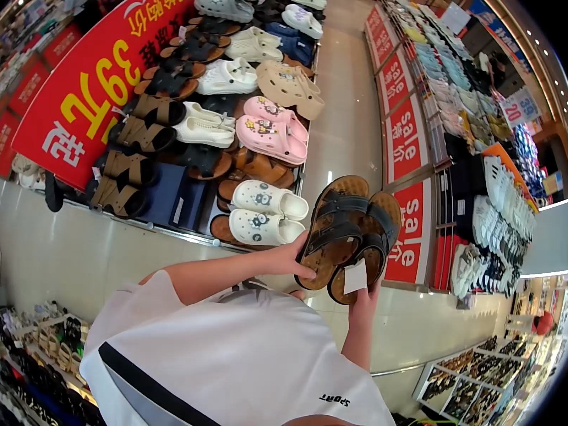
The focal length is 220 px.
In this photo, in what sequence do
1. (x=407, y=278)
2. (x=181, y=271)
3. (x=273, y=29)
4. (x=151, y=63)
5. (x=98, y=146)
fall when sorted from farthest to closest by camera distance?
(x=407, y=278) → (x=273, y=29) → (x=151, y=63) → (x=98, y=146) → (x=181, y=271)

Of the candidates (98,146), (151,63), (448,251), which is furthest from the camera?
(448,251)

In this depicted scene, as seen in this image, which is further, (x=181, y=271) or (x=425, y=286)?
(x=425, y=286)

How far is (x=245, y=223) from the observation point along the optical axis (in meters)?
0.630

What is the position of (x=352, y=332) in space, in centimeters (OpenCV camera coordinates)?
(16.6, 27.6, 43.5)

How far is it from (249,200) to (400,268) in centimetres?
115.6

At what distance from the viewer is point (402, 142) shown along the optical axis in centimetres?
155.3

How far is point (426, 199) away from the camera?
1.188m

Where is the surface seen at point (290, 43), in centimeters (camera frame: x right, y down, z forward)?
(5.9, -87.6, 87.8)

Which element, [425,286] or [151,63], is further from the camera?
[425,286]

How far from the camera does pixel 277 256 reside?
435 mm

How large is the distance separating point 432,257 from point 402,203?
502 millimetres

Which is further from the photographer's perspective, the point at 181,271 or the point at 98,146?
the point at 98,146

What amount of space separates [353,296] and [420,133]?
57.70 inches

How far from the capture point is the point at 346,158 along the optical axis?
1.866 meters

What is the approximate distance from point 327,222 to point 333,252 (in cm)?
6.6

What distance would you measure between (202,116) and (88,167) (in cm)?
42.3

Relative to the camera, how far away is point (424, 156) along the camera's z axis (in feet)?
4.190

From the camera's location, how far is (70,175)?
0.411 meters

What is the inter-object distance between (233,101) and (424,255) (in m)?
1.292

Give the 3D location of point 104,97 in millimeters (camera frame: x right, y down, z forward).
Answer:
(-567, -387, 450)

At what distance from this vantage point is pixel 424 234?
1.147 metres

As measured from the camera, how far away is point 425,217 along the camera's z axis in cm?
116.6
